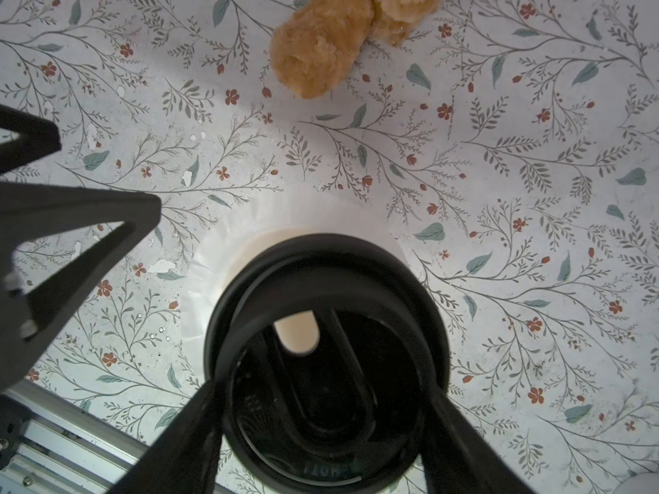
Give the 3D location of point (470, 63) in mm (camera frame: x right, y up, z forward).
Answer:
(157, 191, 310)

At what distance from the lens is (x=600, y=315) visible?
1.074 feet

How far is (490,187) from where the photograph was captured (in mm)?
319

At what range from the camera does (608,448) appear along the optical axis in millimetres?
333

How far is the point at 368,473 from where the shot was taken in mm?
92

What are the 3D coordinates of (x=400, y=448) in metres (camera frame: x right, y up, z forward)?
(0.022, -0.060, 0.090)

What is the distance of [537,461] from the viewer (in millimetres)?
333

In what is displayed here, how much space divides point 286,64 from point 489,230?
27.0 cm

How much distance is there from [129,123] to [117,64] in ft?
0.209

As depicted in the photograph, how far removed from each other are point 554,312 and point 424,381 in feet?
1.094

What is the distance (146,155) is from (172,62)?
0.103m

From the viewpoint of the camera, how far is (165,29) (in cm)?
30.2

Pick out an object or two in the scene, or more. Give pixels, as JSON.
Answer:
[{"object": "black lid", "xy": [325, 264]}]

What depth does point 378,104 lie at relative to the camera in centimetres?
31.2

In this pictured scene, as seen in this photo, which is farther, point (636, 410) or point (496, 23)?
point (636, 410)

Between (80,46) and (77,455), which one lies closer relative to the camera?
(80,46)

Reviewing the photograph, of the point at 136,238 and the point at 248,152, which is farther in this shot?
the point at 248,152

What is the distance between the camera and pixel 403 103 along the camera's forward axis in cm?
31.2
